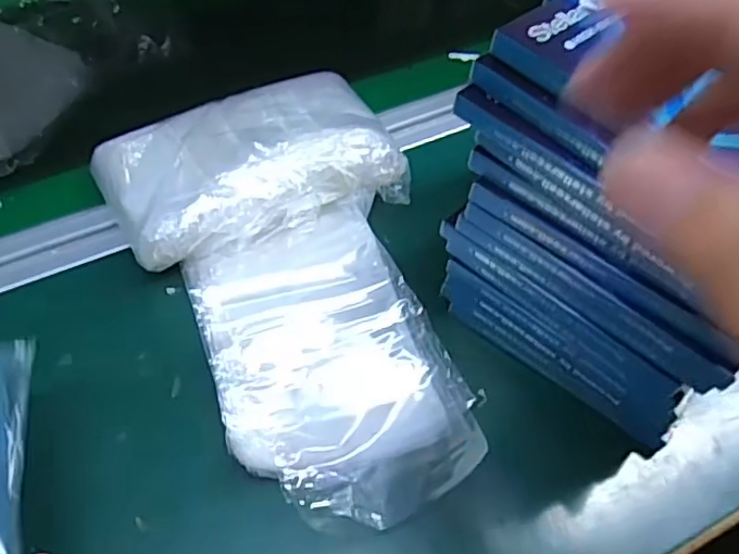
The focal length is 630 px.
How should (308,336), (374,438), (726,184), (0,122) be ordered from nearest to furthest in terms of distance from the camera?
1. (726,184)
2. (374,438)
3. (308,336)
4. (0,122)

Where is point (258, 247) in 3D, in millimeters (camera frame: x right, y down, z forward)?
(-68, -18, 382)

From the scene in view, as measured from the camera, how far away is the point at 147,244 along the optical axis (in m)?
0.351

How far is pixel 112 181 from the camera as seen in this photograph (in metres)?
0.391

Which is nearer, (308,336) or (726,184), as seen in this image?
(726,184)

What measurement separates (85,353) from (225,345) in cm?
8.0

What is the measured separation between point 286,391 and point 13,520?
142 mm

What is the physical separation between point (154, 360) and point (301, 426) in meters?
0.095

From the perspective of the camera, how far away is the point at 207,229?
14.36 inches

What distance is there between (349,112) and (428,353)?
0.178 metres

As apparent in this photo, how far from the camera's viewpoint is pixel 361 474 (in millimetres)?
316

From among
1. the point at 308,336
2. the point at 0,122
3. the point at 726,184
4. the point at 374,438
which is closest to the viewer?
the point at 726,184

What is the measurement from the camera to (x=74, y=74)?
448 mm

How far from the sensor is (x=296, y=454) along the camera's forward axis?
0.317 m

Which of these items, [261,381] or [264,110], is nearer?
[261,381]

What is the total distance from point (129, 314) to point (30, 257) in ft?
0.286

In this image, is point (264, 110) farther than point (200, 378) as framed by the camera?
Yes

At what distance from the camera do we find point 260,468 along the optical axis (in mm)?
309

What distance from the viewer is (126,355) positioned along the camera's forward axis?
35.4 centimetres

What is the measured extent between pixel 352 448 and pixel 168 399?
0.106 meters

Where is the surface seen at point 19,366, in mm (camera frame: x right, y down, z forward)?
(-162, 41, 283)

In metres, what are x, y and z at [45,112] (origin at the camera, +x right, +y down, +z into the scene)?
(-0.224, -0.114, 0.424)

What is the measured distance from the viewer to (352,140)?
0.399 meters
